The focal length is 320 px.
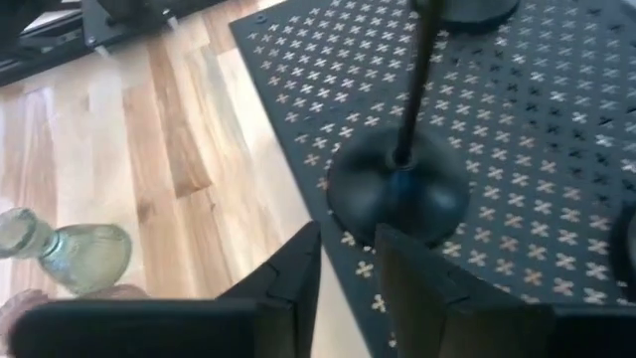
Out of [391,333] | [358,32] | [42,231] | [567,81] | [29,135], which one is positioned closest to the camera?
[391,333]

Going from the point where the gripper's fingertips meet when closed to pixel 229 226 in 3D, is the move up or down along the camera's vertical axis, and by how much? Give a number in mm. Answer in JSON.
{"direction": "down", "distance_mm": 26}

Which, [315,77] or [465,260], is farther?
[315,77]

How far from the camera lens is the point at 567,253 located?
0.456 ft

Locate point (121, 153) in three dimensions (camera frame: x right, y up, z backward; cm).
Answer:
(-23.0, 3.2, -37.6)

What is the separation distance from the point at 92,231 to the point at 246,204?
0.14 m

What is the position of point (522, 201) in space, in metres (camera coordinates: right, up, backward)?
(0.097, -0.010, -0.154)

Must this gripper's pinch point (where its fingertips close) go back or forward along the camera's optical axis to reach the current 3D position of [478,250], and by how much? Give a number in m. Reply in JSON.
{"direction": "forward", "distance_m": 0.036}

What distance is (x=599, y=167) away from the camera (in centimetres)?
15.6

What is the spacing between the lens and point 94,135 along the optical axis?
393mm

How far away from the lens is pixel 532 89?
0.596ft

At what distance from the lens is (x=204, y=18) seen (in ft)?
1.52

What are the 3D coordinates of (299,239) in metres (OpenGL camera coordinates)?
(-0.005, -0.016, -0.090)

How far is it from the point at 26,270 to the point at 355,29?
389mm

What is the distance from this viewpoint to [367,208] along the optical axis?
6.29 inches

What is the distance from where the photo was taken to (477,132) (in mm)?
173

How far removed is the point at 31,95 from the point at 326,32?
1.495 feet

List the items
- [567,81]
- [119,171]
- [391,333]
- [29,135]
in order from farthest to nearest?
1. [29,135]
2. [119,171]
3. [567,81]
4. [391,333]

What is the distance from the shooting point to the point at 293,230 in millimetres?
308

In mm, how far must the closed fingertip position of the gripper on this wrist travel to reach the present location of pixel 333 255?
47

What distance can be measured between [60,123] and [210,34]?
225 mm

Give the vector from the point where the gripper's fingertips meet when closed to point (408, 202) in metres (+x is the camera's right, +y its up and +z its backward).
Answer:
(0.033, 0.008, -0.048)

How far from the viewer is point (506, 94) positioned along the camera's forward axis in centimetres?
18.1

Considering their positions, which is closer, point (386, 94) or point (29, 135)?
point (386, 94)

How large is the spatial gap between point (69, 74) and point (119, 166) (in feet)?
0.65

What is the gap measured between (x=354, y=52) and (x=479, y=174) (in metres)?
0.11
